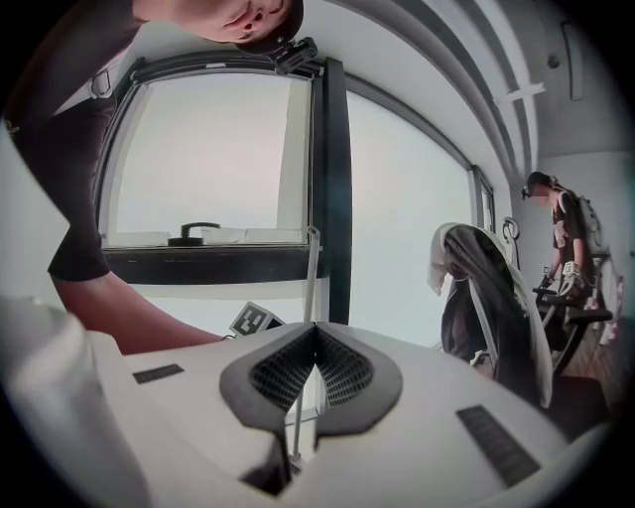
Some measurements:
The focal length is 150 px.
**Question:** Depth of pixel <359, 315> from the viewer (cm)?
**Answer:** 59.0 cm.

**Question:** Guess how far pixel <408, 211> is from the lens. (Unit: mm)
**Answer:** 683 mm.

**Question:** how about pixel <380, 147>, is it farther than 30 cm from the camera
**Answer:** Yes.

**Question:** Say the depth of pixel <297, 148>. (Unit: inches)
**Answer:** 18.6 in.

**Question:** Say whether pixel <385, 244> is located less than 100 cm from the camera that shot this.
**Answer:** Yes.

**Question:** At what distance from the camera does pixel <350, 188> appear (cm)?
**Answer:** 43.3 cm.

